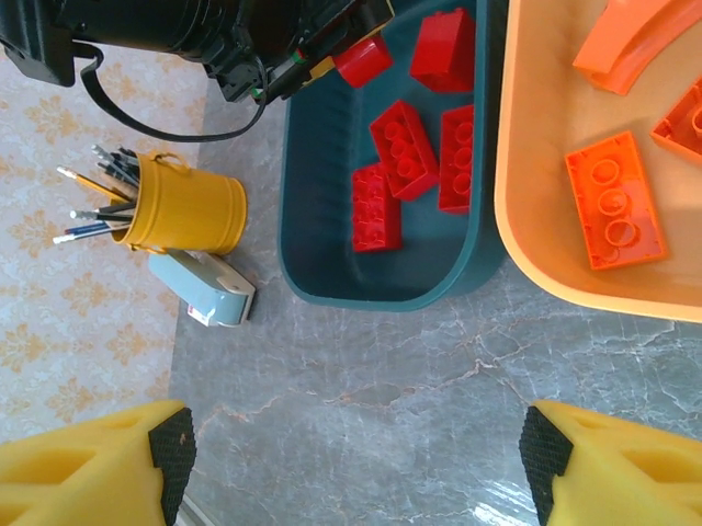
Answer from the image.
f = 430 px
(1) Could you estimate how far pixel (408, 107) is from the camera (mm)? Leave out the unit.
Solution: 301
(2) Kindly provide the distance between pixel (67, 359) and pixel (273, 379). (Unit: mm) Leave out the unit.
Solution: 329
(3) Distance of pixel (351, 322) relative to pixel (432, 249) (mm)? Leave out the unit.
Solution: 97
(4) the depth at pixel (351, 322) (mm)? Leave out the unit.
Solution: 350
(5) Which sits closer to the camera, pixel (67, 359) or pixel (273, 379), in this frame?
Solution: pixel (273, 379)
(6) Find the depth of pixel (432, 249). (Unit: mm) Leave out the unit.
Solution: 297
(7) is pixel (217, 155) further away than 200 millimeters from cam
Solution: Yes.
